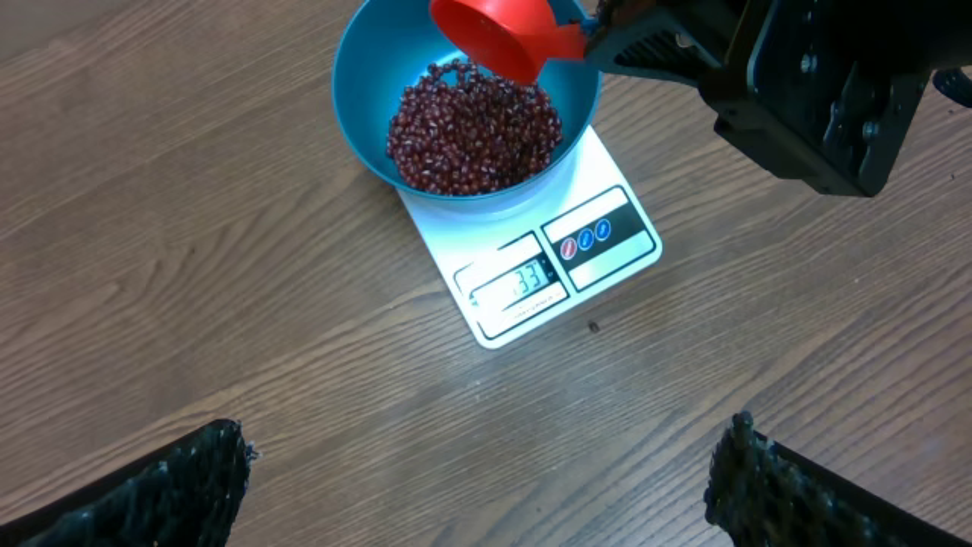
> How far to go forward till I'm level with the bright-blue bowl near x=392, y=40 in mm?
Approx. 315 mm
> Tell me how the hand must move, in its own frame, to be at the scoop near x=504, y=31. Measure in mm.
Right: 8 mm, up: 74 mm, forward: 190 mm
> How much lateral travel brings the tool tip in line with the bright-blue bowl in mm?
Left: 68 mm
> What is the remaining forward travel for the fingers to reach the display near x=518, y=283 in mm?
Approx. 250 mm
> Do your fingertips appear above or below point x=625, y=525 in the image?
Above
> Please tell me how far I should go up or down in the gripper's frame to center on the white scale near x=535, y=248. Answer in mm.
Down: 69 mm
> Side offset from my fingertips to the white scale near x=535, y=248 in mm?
Right: 34 mm
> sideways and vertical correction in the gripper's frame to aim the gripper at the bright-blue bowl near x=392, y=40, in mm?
Left: 68 mm, up: 68 mm
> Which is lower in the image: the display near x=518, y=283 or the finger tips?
The finger tips
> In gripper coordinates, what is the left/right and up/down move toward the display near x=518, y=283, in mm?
Right: 22 mm, down: 92 mm
